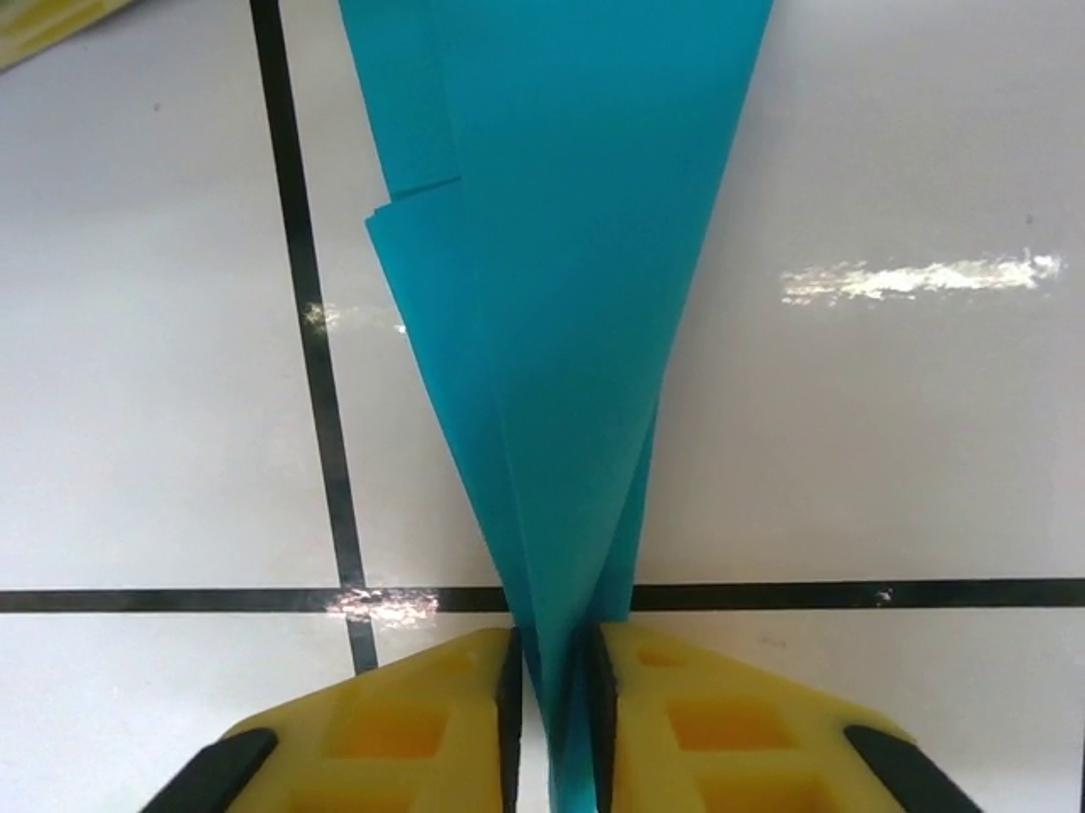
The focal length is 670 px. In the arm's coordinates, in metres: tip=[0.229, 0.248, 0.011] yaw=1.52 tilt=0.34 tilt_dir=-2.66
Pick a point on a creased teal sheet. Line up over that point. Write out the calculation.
Creased teal sheet: pixel (555, 134)
Where the gripper would land: (556, 660)
Offset right in the image ~ 0.003 m
Offset up in the image ~ 0.067 m
Image right, in the arm's axes = (cos(yaw), sin(yaw)) = (cos(1.52), sin(1.52)) = (0.051, 0.999)
Image up, in the arm's axes = (-sin(yaw), cos(yaw)) = (-0.999, 0.051)
Move = offset right * image right + offset up * image up = 0.003 * (0.051, 0.999) + 0.067 * (-0.999, 0.051) = (-0.067, 0.006) m
New position = tip + move = (0.229, 0.248) + (-0.067, 0.006) = (0.162, 0.254) m
Length of the move = sqrt((-0.067)**2 + 0.006**2) = 0.067 m
Lined up to begin with (within 0.02 m)? 0.067 >= 0.02, so no
